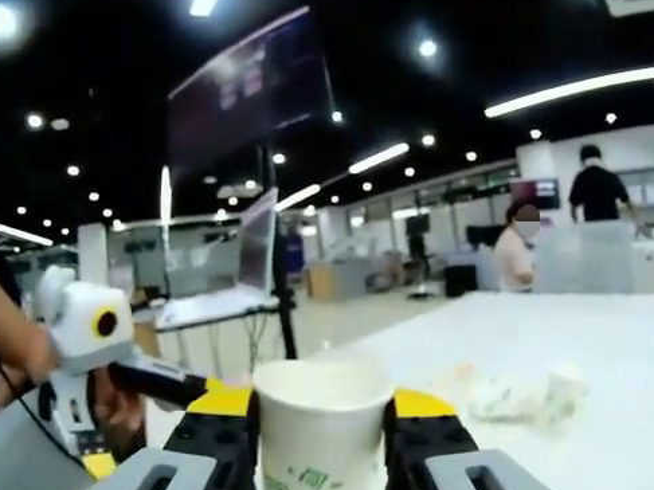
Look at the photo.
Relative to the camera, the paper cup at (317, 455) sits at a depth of 80 mm.
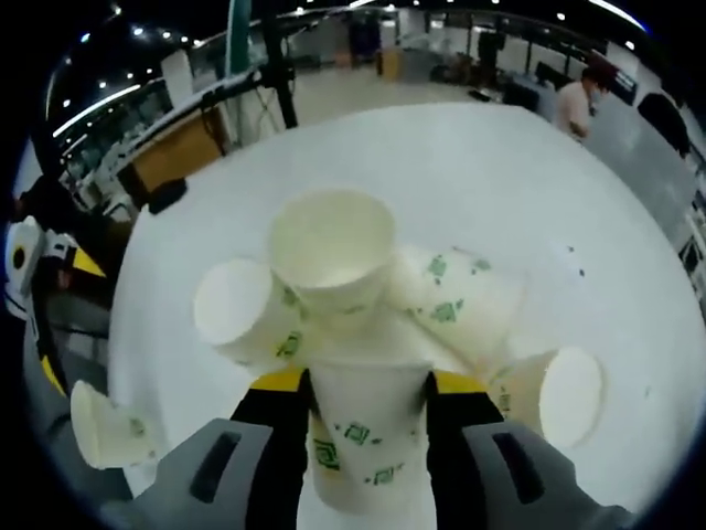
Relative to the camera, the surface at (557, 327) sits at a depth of 154 mm.
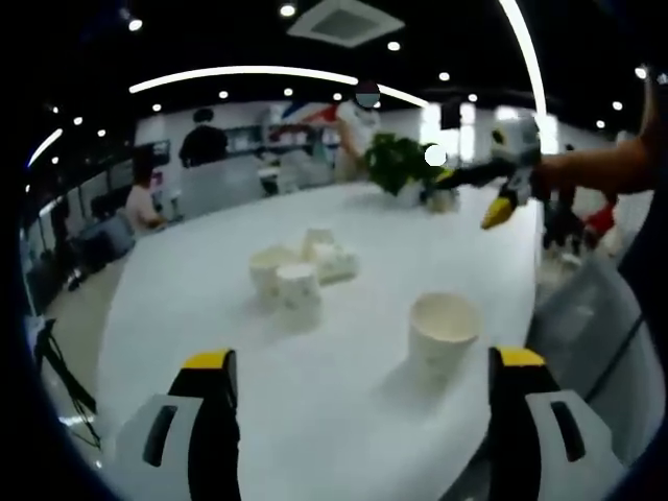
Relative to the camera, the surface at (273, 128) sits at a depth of 4292 mm.
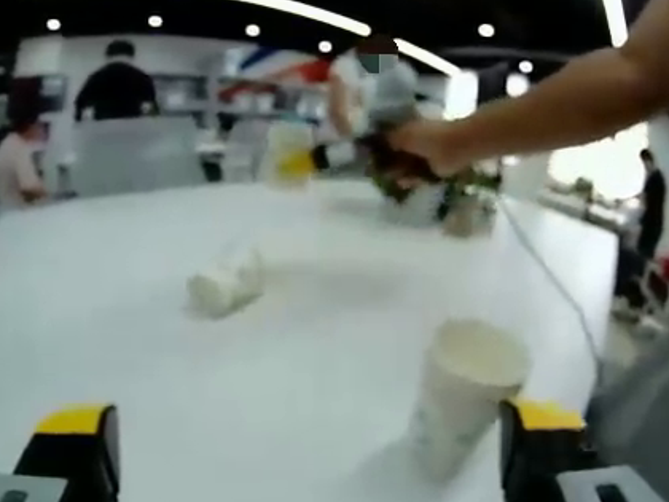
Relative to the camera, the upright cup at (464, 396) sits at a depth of 170 mm.
